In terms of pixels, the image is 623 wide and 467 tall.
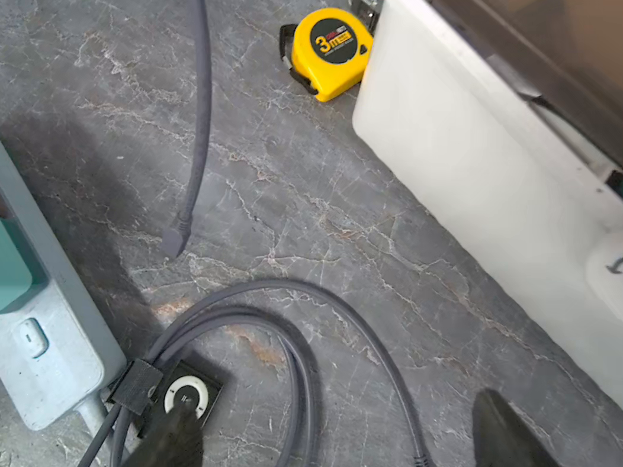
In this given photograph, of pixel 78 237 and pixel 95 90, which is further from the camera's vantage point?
pixel 95 90

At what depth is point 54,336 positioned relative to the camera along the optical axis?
0.212m

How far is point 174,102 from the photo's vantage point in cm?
27.9

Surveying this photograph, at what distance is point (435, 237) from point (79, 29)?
289 mm

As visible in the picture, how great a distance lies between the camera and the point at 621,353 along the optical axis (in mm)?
204

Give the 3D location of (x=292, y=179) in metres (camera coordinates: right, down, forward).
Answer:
(-0.012, -0.036, 0.274)

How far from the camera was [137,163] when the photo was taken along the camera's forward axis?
0.266 m

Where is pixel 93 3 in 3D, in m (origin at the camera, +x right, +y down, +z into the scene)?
(-0.160, -0.159, 0.291)

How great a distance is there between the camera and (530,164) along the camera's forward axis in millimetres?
161

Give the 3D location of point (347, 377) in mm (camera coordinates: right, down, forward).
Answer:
(23, 81, 248)

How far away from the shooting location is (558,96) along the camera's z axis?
0.137m

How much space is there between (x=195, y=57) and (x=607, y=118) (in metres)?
0.259

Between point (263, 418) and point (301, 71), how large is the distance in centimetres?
21.1

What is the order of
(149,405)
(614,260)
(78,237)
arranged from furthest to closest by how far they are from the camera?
(78,237), (149,405), (614,260)

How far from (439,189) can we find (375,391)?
0.121 meters

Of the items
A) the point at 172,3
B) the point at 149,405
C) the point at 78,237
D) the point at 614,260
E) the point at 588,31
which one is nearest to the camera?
the point at 588,31

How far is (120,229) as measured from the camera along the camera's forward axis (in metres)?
0.255

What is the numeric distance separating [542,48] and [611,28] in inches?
0.83

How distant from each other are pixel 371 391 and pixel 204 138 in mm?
186

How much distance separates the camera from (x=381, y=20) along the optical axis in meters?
0.183

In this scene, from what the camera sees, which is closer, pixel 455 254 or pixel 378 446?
pixel 378 446

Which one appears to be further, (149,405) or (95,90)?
(95,90)

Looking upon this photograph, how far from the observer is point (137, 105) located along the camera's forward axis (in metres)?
0.276
